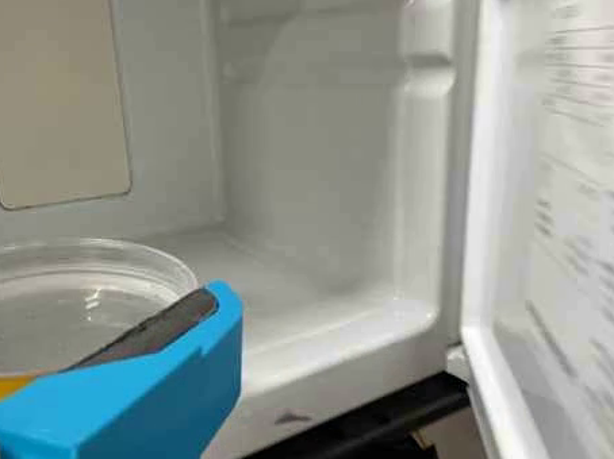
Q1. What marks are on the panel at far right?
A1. rows of blurry dark print

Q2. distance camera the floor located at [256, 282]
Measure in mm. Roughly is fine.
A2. 415

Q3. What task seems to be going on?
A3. The gripper seems to be moving a clear round container into or out of an open white compartment.

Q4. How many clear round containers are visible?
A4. one

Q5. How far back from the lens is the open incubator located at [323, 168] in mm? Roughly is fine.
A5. 404

